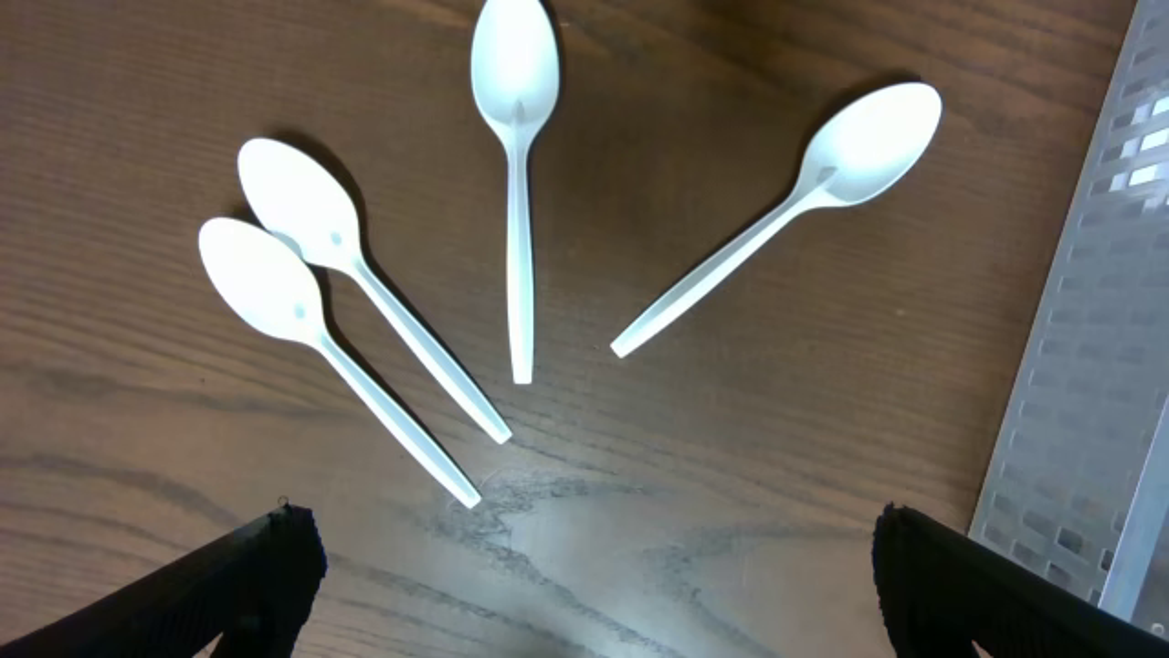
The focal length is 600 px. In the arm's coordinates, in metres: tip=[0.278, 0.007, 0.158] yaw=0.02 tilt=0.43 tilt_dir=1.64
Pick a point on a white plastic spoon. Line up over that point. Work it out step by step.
White plastic spoon: at (514, 44)
Spot straight below the gripper: (595, 395)
Error right in the image ≈ -0.035 m
Error up in the image ≈ 0.149 m
Image right, in the arm's axes = (cos(yaw), sin(yaw)) = (cos(0.02), sin(0.02)) = (1.000, 0.020)
Image up, in the arm's axes = (-sin(yaw), cos(yaw)) = (-0.020, 1.000)
Move = error right × image right + error up × image up = -0.035 × (1.000, 0.020) + 0.149 × (-0.020, 1.000) = (-0.038, 0.148) m
New position = tip + move = (0.278, 0.007) + (-0.038, 0.148) = (0.240, 0.155) m
Distance to move = √((-0.038)² + 0.148²) = 0.153 m
Lined up before the move (within 0.02 m)? 0.153 ≥ 0.02, so no
